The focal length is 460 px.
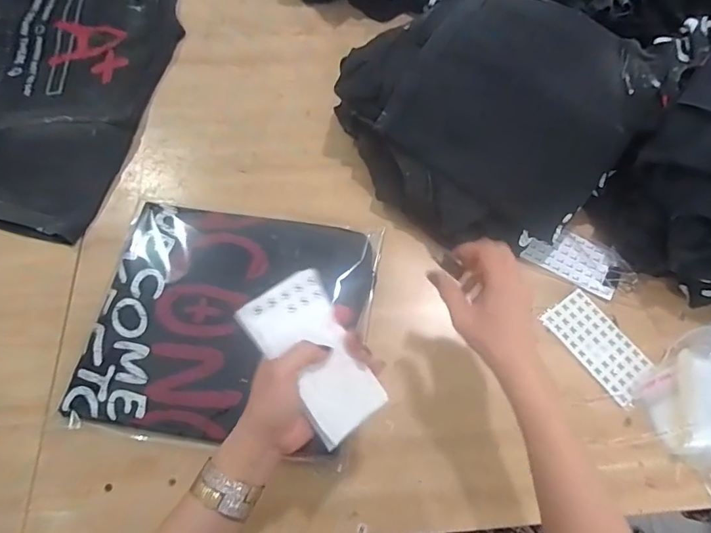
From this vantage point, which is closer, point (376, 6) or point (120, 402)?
point (120, 402)

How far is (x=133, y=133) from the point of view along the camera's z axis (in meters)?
0.70

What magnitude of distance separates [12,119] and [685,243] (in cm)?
91.8

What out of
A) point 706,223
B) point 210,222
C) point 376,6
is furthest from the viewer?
point 376,6

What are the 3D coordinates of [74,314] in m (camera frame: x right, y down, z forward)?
(-0.342, 0.058, 0.596)

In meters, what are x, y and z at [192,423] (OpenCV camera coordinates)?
(-0.181, 0.176, 0.534)

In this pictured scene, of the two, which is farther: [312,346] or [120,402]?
[120,402]

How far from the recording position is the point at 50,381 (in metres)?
0.57

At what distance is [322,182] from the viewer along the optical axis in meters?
0.66

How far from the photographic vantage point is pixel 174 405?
1.748 feet

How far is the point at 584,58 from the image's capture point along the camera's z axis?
1.824 feet

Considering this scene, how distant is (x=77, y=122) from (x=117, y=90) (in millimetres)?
76

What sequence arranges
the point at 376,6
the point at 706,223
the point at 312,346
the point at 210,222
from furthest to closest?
the point at 376,6 > the point at 210,222 > the point at 706,223 > the point at 312,346

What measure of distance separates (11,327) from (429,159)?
0.55m

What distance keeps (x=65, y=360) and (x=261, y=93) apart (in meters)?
0.44

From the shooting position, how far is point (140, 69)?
73.8 cm

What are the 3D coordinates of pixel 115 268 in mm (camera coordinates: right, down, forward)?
(-298, 3, 605)

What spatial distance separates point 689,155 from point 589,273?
0.592ft

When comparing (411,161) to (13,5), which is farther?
(13,5)

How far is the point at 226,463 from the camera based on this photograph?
37.2cm

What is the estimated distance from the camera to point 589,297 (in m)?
0.57

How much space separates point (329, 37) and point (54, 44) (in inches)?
16.97

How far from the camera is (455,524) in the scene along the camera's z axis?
18.56 inches
